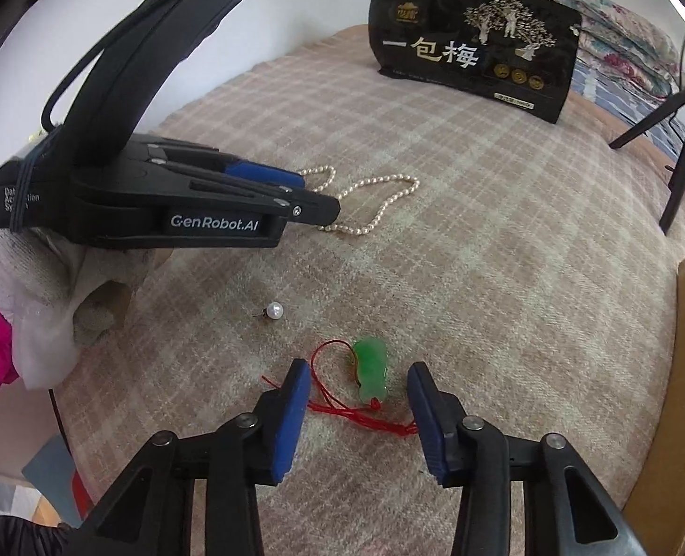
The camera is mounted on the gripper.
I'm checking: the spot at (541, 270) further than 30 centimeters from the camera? No.
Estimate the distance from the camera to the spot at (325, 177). 19.6 centimeters.
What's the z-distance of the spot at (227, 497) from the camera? 4.6 centimeters.
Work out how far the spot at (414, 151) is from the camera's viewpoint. 20.3 centimeters.
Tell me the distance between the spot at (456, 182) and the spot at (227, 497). 20.5 centimeters.
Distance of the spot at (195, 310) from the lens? 15.8 centimeters.
